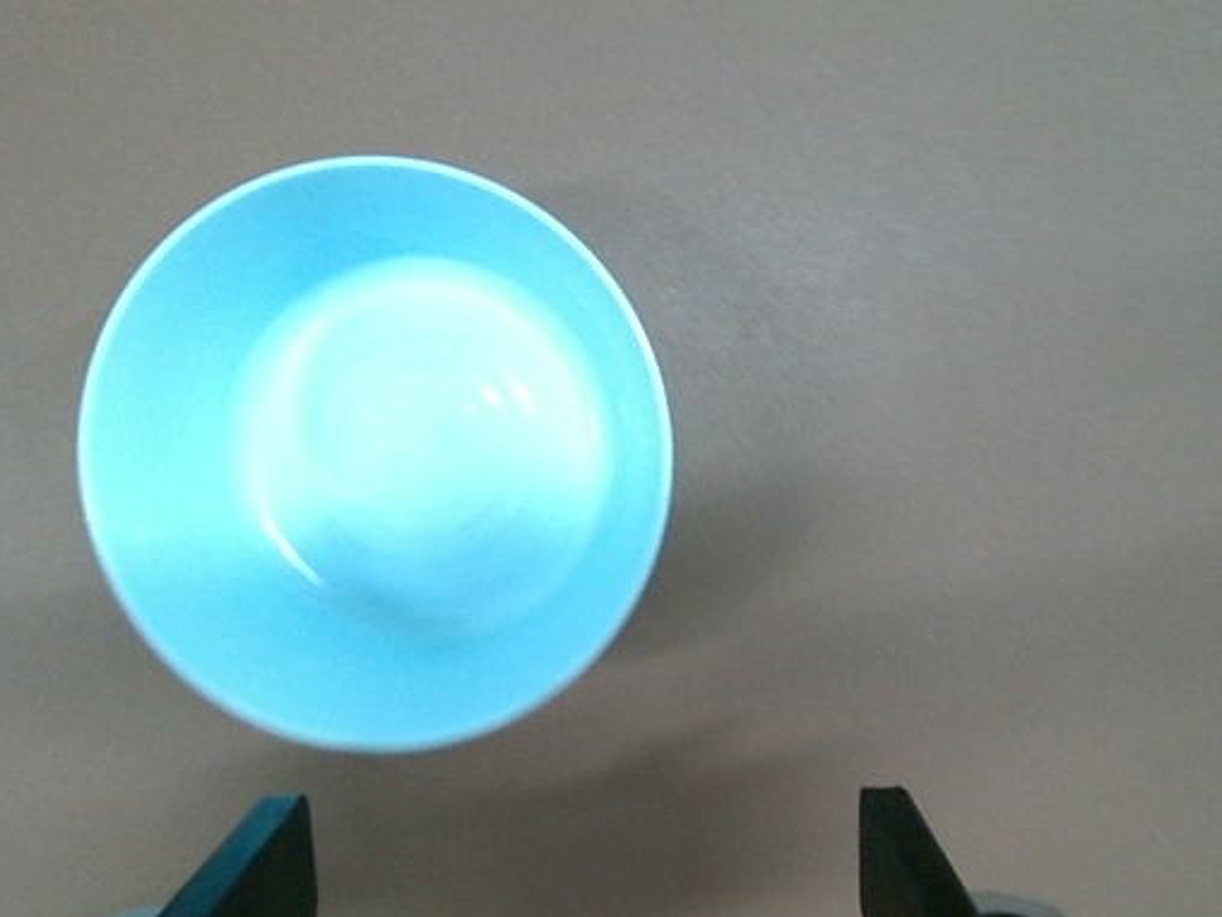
From the image, the width of the light blue bowl at column 374, row 427 is estimated at 12.3 centimeters.
